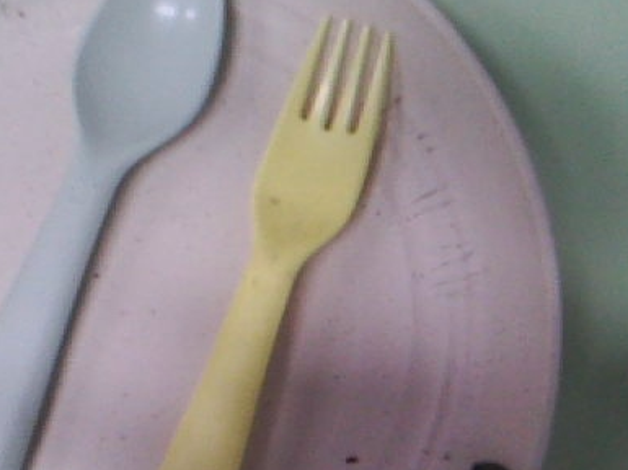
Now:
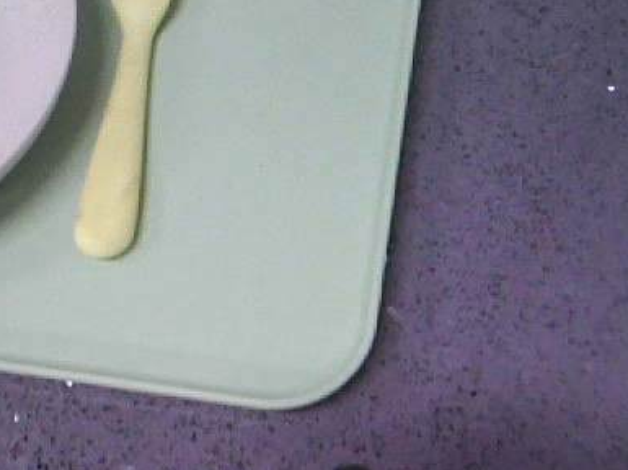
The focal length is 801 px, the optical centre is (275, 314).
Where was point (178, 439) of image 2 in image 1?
out of view
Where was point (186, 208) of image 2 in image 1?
out of view
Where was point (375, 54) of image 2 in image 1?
out of view
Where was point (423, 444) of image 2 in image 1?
out of view
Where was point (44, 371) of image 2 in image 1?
out of view
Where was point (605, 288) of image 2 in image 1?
out of view
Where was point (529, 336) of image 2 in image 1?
out of view
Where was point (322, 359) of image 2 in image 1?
out of view
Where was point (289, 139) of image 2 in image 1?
out of view
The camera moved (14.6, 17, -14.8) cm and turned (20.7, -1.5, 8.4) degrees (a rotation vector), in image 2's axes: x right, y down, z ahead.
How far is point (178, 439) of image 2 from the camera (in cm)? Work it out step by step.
Match in image 1: out of view, so can't triangulate
Depth ~ 27.2 cm
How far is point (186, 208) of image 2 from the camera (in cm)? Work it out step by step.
Match in image 1: out of view, so can't triangulate
Depth ~ 30.5 cm
